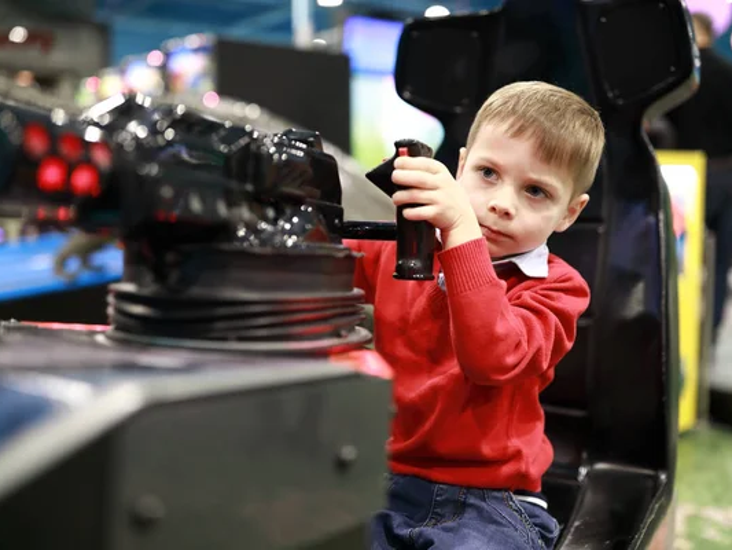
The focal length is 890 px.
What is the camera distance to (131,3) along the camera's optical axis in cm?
1455

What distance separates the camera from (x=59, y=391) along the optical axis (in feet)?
1.47

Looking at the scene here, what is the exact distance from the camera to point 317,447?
0.52 meters

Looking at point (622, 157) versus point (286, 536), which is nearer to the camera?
point (286, 536)

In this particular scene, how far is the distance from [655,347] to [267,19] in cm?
1515

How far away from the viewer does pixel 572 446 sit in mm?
1240

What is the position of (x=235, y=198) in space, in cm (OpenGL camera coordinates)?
(-8, 5, -57)

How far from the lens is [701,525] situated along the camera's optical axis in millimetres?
2141

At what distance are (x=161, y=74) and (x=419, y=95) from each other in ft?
16.1

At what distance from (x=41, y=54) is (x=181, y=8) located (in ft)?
20.5

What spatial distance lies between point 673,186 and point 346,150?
234 cm

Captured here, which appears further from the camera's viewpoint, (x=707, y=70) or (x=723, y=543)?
(x=707, y=70)

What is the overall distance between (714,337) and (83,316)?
113 inches

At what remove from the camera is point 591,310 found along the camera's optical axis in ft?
4.03

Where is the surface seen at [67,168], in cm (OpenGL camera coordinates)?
(-18, 6, -54)

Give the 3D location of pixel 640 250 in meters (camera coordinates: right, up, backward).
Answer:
(0.37, 0.03, -1.20)

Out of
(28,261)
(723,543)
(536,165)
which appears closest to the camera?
(536,165)

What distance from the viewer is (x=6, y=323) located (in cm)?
74

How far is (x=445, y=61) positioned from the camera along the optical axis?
1270 millimetres

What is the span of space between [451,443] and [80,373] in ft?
1.66

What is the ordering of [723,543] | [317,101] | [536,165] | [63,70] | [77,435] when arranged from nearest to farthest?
[77,435], [536,165], [723,543], [317,101], [63,70]

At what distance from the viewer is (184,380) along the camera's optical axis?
1.54ft

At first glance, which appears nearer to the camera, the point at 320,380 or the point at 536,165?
the point at 320,380
